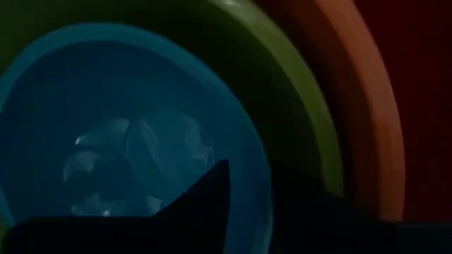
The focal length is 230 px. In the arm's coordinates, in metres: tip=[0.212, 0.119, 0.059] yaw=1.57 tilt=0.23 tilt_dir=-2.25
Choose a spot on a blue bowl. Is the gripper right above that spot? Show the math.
Blue bowl: at (124, 118)
Going straight down, the gripper lands at: (249, 166)
Offset right in the picture ≈ -0.074 m
Offset up in the picture ≈ 0.018 m
Picture right, in the arm's axes = (cos(yaw), sin(yaw)) = (cos(1.57), sin(1.57)) = (0.001, 1.000)
Picture up, in the arm's axes = (-sin(yaw), cos(yaw)) = (-1.000, 0.001)
Move = offset right · picture right + offset up · picture up = -0.074 · (0.001, 1.000) + 0.018 · (-1.000, 0.001) = (-0.018, -0.074) m
Goal = tip + move = (0.212, 0.119) + (-0.018, -0.074) = (0.194, 0.045) m
Length of the move = √((-0.018)² + (-0.074)²) = 0.076 m
Lined up (within 0.02 m)? 0.076 ≥ 0.02, so no
